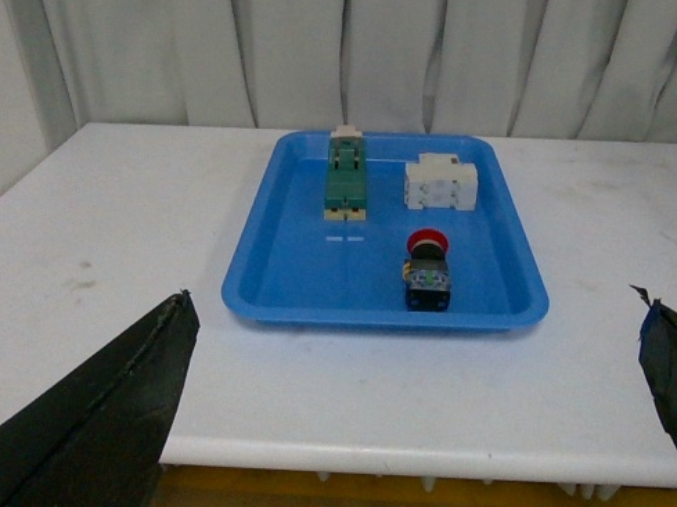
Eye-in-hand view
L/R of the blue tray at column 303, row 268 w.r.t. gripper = left
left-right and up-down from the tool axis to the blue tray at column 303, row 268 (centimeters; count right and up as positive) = -6, -25
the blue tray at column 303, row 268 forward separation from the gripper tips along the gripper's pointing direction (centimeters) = 33
